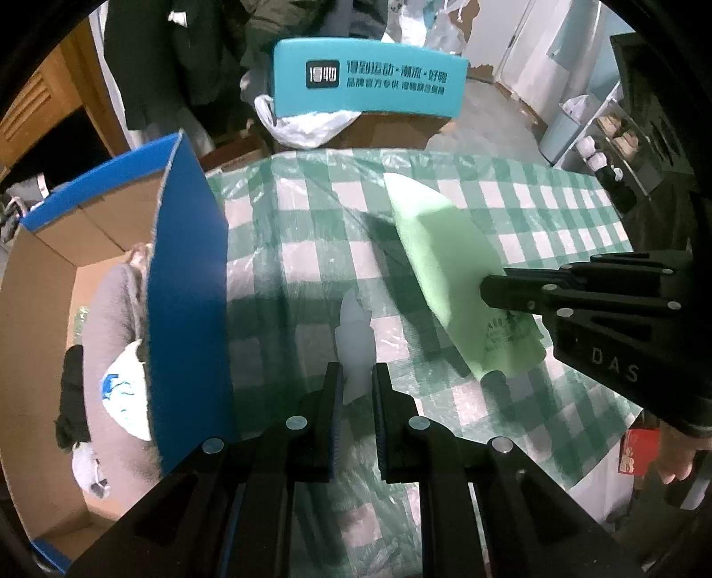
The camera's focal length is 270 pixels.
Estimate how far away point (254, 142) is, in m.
0.540
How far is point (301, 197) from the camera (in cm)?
23.0
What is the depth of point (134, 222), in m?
0.182
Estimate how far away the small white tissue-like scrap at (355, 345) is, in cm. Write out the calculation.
True size ≈ 5.6 cm
Edges: (348, 289), (362, 396)
Size in pixels = √((362 - 348)² + (396 - 289)²) = 108 px
Depth = focal length · true size / size in pixels = 270 · 5.6 / 108 = 14.0 cm
